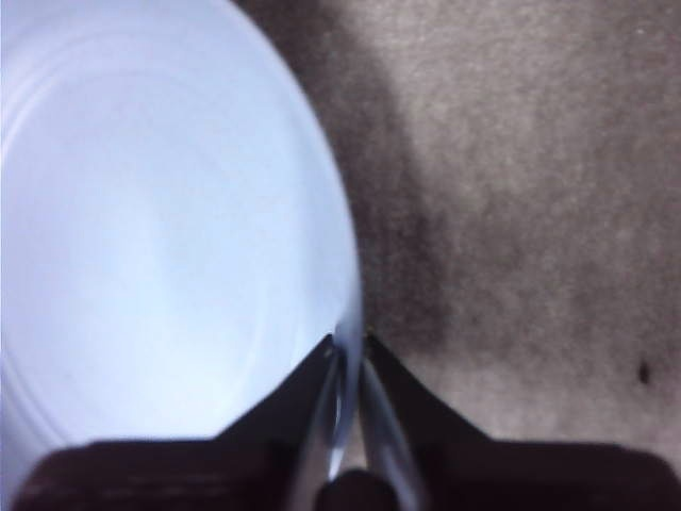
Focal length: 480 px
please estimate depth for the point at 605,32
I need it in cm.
about 11.0 cm
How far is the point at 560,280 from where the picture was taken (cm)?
about 12.0 cm
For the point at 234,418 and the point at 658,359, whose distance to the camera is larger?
the point at 234,418
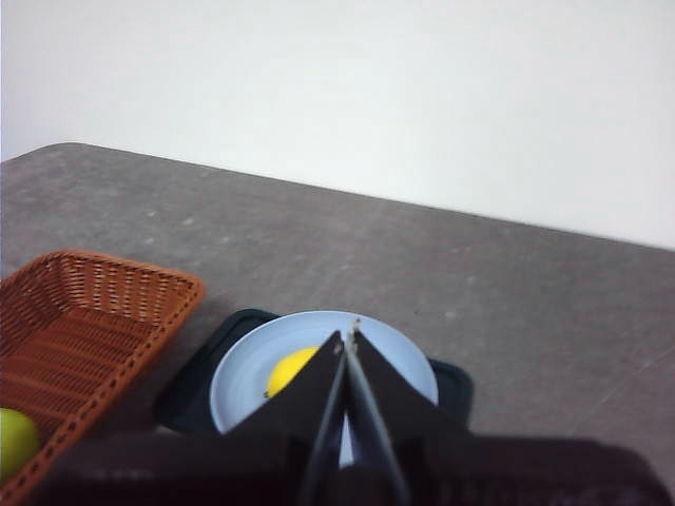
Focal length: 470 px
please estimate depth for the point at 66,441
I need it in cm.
about 32.7 cm
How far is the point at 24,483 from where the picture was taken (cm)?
about 29.7 cm
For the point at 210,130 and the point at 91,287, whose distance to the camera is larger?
the point at 210,130
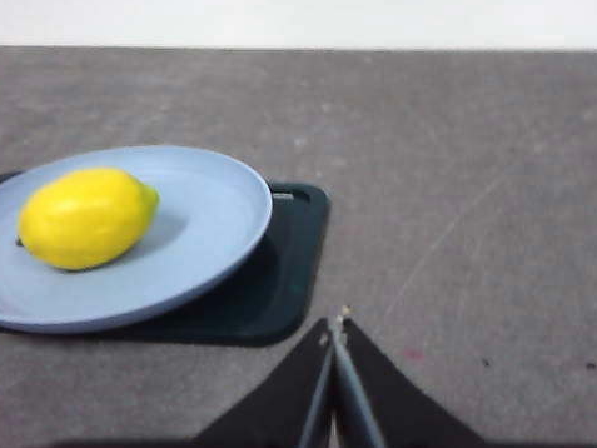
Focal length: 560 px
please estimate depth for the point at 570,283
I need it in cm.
about 33.2 cm
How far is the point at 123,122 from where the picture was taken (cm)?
about 56.7 cm
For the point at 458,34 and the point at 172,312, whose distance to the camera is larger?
the point at 458,34
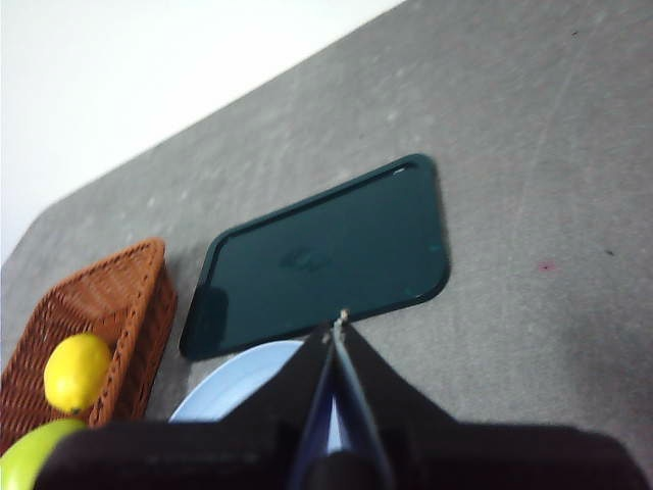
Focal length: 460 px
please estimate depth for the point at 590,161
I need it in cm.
about 33.2 cm
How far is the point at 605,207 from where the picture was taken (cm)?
about 30.3 cm
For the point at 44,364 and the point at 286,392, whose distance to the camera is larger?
the point at 44,364
